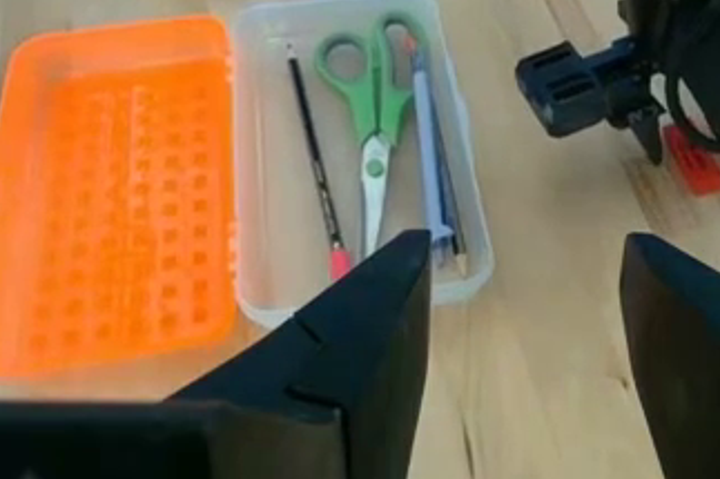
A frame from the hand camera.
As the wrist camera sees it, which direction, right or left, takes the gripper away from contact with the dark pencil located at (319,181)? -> Right
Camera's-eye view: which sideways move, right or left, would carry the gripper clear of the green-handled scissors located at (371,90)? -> Right
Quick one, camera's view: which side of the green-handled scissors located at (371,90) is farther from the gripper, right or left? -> Left
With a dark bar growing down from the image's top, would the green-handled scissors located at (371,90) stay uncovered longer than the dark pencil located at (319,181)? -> No
